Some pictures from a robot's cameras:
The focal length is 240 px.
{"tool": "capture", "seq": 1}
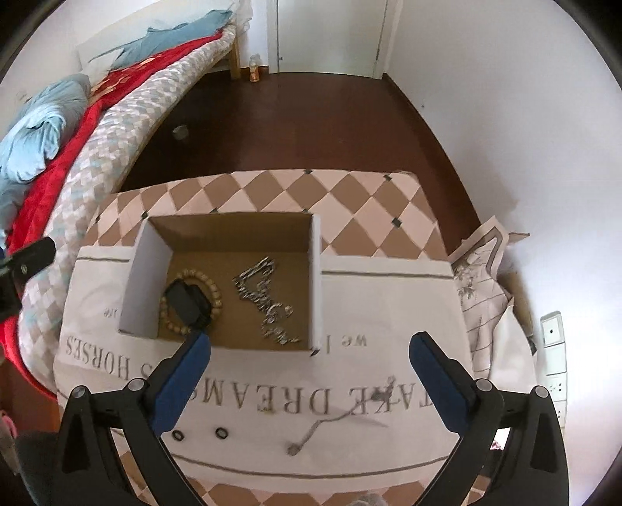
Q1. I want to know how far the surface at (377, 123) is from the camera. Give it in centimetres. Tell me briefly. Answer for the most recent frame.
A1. The surface at (377, 123) sits 117.8 centimeters from the camera.

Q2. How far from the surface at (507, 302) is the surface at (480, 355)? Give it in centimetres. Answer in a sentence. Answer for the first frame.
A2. The actual distance between the surface at (480, 355) and the surface at (507, 302) is close to 22.4 centimeters.

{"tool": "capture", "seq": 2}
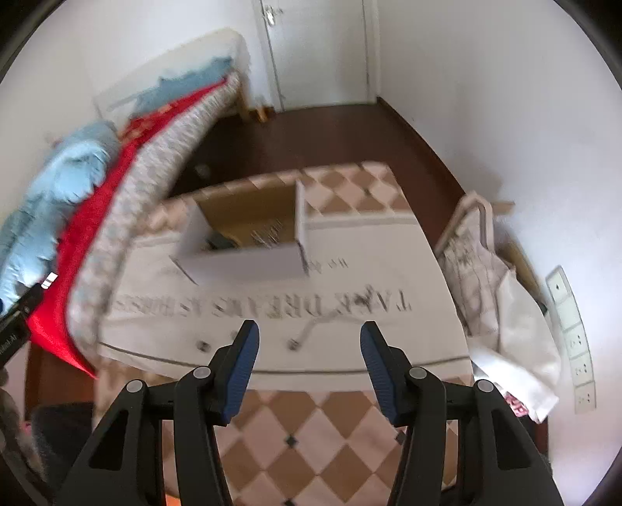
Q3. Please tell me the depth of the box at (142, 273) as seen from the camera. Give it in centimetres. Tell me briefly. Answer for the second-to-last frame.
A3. The box at (142, 273) sits 20.0 centimeters from the camera.

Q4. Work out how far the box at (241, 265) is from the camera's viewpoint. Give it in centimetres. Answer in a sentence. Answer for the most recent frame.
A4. The range from the camera to the box at (241, 265) is 30.4 centimeters.

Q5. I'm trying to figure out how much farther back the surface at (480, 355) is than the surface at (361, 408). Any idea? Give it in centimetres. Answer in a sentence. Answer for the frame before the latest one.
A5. The depth gap between the surface at (361, 408) and the farther surface at (480, 355) is 25.0 centimeters.

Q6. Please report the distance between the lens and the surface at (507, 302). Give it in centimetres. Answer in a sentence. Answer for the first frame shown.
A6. The distance between the camera and the surface at (507, 302) comes out to 53.7 centimeters.

